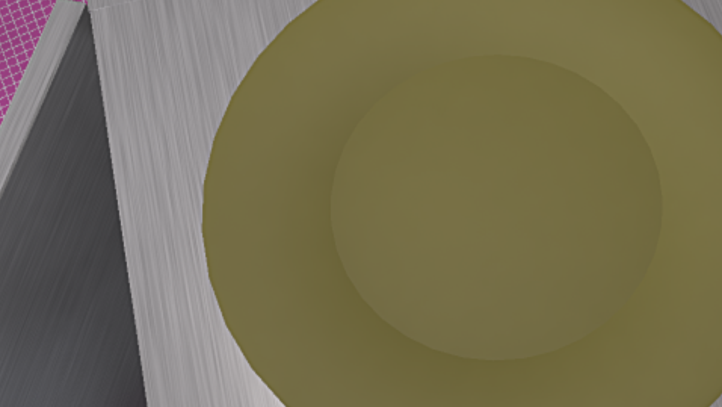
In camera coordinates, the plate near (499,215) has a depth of 46 cm.
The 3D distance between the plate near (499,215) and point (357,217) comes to 6 cm.
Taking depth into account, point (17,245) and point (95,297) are 10 cm apart.
